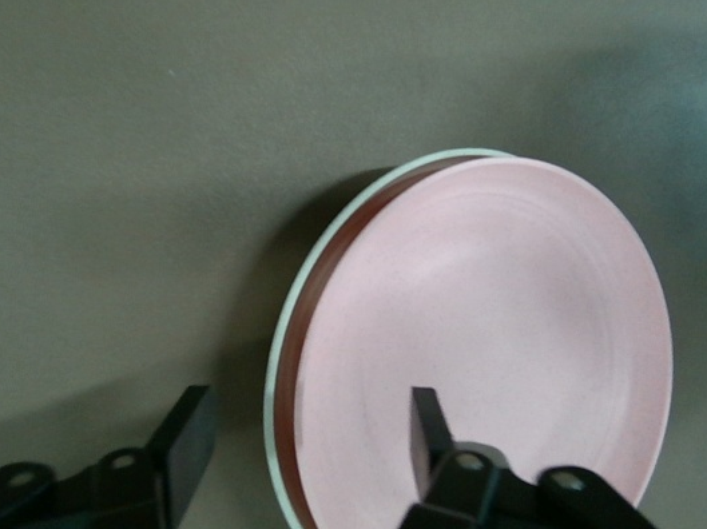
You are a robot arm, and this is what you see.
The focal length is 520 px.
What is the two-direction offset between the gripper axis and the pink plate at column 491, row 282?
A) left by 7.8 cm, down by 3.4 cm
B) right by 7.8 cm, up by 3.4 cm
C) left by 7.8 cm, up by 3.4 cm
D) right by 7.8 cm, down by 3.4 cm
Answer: B
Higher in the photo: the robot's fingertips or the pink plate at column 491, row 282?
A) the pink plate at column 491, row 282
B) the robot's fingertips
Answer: A
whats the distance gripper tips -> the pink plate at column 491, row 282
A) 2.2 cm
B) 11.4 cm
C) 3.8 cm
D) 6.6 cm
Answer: B
